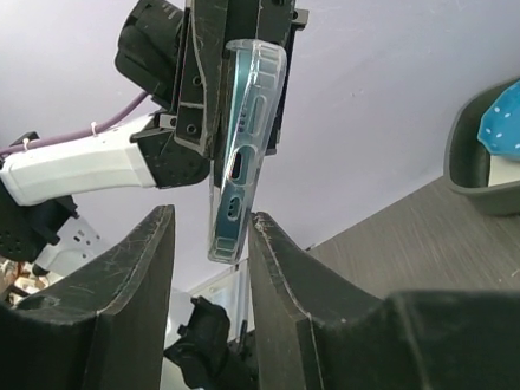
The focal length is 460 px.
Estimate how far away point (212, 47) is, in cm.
26.0
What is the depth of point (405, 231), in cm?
67.6
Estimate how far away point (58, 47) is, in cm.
76.7
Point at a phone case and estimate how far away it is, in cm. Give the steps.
Location: (259, 62)
Edge pixels: (232, 262), (258, 40)
Size in pixels = √((258 - 232)² + (262 - 40)²) = 224 px
Physical size ≈ 7.0 cm
Depth = focal length × physical size / size in pixels = 460 × 7.0 / 224 = 14.4 cm
